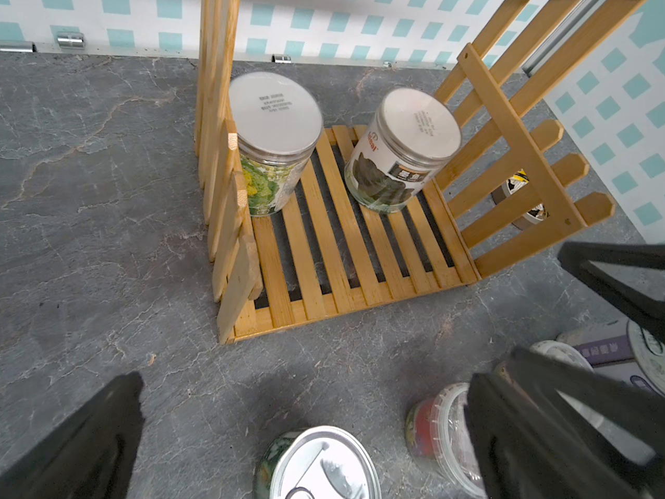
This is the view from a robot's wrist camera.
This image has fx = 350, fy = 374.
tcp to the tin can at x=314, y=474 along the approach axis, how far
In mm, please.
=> 65 mm.
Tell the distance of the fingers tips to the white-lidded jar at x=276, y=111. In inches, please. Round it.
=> 9 in.
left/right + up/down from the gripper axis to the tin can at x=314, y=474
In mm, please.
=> 9 mm to the right, 165 mm down.
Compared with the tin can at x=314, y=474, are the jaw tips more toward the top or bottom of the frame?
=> Top.
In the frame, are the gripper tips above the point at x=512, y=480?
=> Yes.
